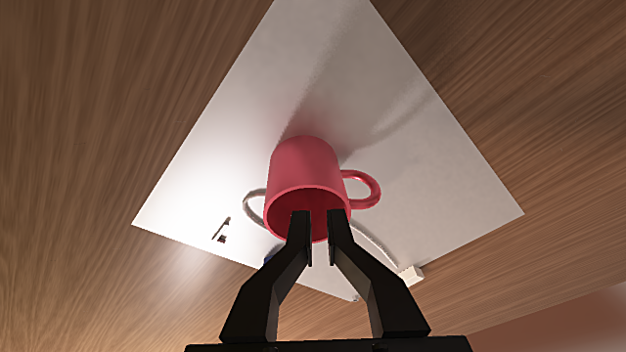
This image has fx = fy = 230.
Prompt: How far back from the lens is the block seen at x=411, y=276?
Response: 16.1 inches

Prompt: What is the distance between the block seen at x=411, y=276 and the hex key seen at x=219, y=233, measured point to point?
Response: 13.3 inches

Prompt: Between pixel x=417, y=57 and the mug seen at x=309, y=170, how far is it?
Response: 5.3 inches

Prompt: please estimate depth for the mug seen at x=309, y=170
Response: 7.3 inches

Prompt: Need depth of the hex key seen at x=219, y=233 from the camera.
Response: 12.2 inches

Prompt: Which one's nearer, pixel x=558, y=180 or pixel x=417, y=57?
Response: pixel x=417, y=57

